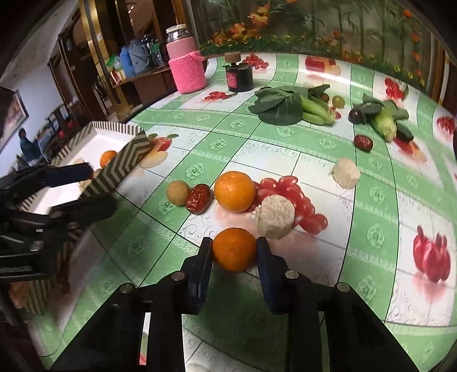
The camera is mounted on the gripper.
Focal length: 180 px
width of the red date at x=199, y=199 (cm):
1.9
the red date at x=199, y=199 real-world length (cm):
2.8
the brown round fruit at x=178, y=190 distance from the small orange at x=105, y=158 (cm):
15.2
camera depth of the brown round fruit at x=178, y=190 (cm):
15.0
